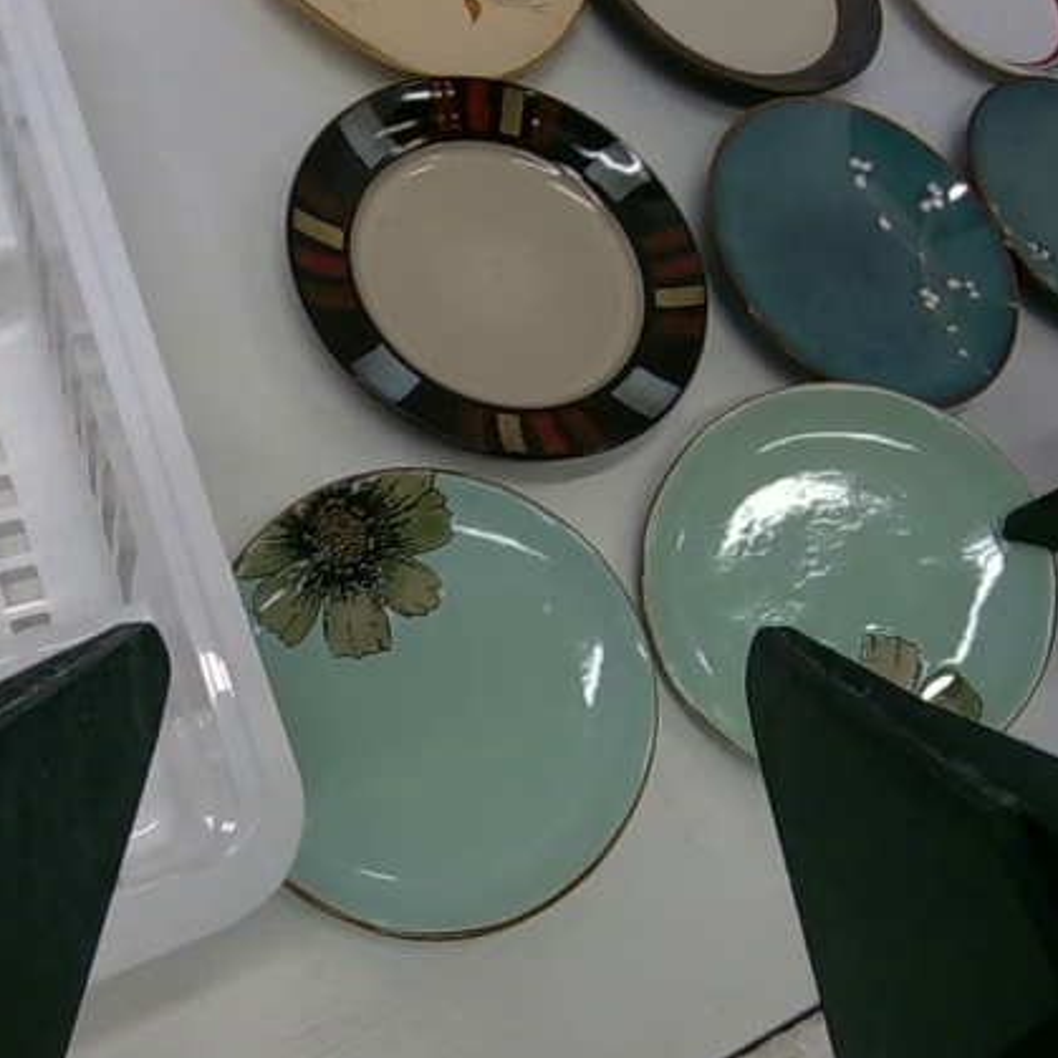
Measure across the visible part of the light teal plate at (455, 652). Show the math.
True size ~ 19.4 cm
Edge pixels: (417, 472), (498, 924)
Size in pixels = sqrt((498 - 417)**2 + (924 - 472)**2) = 459 px
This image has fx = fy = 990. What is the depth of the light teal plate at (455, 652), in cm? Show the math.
Depth = focal length * true size / size in pixels = 990 * 19.4 / 459 = 41.8 cm
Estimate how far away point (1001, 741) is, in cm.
9.7
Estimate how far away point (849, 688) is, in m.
0.11
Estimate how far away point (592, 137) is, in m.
0.54
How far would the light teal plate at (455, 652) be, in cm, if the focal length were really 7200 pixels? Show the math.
Depth = focal length * true size / size in pixels = 7200 * 19.4 / 459 = 304.3 cm
